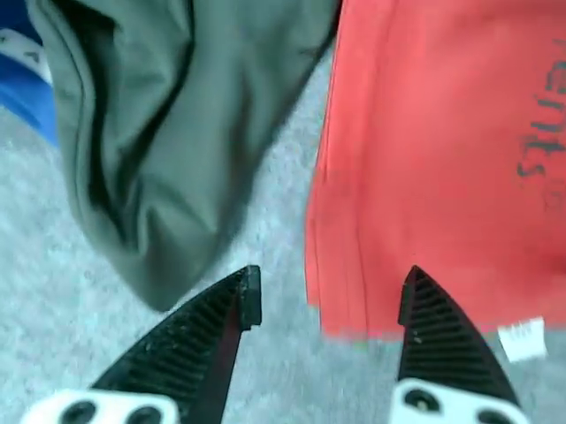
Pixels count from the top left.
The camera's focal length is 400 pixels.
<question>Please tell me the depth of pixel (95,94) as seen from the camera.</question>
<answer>Estimated at 14.3 cm.</answer>
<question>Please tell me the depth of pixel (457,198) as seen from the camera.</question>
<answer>Estimated at 16.9 cm.</answer>
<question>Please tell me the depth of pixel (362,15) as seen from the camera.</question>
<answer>Estimated at 14.5 cm.</answer>
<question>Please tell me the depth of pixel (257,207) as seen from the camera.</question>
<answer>Estimated at 17.3 cm.</answer>
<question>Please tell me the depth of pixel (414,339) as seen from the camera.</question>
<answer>Estimated at 9.2 cm.</answer>
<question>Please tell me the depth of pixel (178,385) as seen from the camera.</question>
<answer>Estimated at 8.1 cm.</answer>
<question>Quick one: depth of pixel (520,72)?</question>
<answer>The depth is 15.4 cm.</answer>
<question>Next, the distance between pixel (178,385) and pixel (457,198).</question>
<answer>It's about 13.7 cm.</answer>
